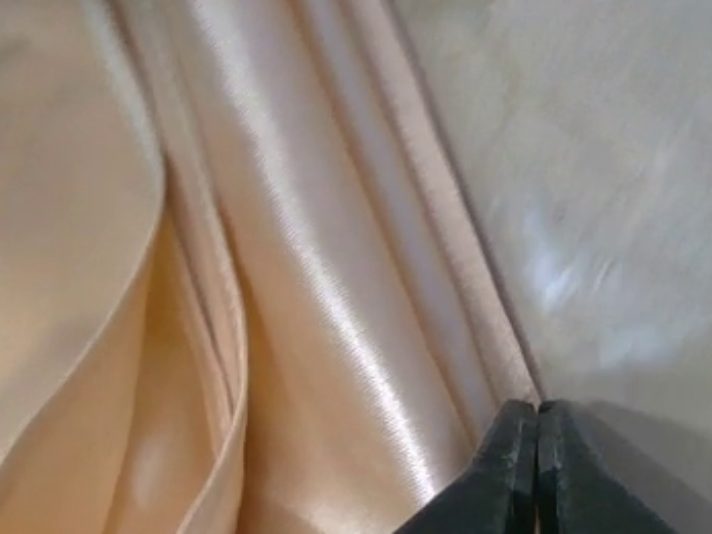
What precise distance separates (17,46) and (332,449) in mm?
113

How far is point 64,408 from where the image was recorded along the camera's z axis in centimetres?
19.9

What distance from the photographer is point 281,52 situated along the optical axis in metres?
0.169

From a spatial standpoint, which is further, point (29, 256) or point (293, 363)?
point (29, 256)

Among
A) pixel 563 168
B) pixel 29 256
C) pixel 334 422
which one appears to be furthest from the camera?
pixel 29 256

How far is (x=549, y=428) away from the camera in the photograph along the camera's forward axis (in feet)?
0.403

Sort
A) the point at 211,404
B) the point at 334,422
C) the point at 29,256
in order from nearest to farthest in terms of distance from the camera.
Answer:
1. the point at 334,422
2. the point at 211,404
3. the point at 29,256

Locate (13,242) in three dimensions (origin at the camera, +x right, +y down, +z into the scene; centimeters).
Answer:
(-7.4, -0.5, 21.6)

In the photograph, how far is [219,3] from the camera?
17.4 cm

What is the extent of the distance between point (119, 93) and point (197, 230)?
3.4 centimetres

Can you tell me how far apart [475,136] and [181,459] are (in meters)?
0.092

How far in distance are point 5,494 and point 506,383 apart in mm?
116

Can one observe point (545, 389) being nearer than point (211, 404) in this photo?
Yes

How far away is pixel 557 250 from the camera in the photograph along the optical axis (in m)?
0.147

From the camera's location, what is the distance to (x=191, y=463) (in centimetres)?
19.2

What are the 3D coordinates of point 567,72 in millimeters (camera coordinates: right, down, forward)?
(35, -32, 145)

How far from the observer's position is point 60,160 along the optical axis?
0.207 metres

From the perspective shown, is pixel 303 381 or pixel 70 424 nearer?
pixel 303 381

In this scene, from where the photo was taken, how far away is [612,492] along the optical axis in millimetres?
96

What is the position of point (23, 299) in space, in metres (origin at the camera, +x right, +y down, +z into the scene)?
(-0.072, 0.008, 0.215)

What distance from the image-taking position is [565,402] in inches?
5.68

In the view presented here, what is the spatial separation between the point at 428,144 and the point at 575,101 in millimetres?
28

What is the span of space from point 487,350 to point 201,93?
74 millimetres
